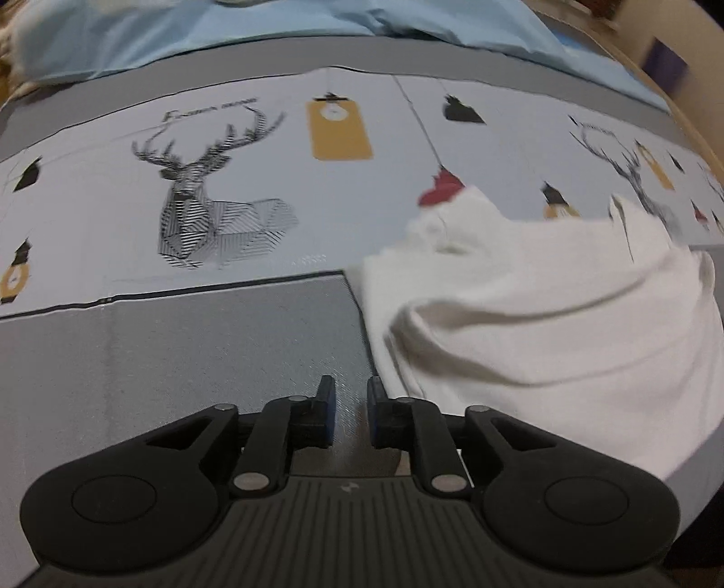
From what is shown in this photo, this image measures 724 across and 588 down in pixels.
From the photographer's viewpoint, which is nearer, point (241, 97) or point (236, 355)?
point (236, 355)

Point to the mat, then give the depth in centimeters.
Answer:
(180, 343), 22.6 centimeters

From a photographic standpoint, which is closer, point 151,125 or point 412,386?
point 412,386

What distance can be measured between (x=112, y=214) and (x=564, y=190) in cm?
50.4

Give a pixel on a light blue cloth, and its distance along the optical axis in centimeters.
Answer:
[316,27], 44.6 centimeters

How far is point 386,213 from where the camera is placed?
0.944 feet

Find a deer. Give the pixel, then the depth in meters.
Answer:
[203, 208], 0.276 meters

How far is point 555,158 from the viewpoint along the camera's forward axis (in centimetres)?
35.7

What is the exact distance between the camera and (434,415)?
0.316 feet

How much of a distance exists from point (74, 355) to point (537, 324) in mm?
369

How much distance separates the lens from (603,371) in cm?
21.4

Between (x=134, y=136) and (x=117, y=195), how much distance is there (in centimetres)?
10.6

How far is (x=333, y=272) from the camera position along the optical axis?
10.23 inches

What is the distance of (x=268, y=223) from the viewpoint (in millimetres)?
274

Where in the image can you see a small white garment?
(543, 308)

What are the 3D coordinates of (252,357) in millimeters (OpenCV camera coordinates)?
(-71, 38, 227)

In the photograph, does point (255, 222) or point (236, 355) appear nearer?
point (236, 355)

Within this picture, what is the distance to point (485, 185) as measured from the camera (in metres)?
0.317

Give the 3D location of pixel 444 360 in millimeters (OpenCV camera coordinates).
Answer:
(56, 35, 198)

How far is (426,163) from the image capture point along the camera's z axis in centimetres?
32.2

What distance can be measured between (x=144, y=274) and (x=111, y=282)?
1.39 inches
